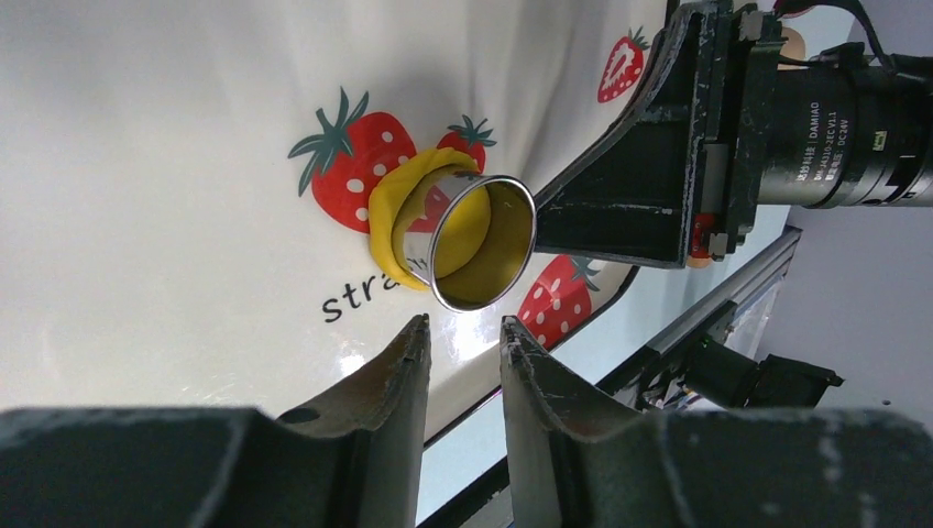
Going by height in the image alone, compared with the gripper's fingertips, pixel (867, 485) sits lower.
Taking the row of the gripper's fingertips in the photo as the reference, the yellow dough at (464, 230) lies above it.
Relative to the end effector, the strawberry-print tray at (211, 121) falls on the left.
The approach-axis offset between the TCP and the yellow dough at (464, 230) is 0.074 meters.
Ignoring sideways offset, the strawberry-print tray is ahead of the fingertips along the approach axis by 0.045 meters.
